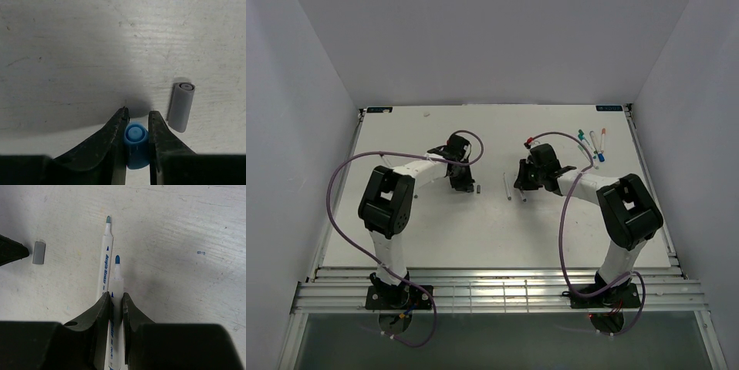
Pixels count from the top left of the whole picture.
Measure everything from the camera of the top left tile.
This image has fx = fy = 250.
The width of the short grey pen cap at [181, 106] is 0.014 m.
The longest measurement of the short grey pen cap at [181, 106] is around 0.031 m.
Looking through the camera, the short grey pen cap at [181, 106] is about 0.150 m away.
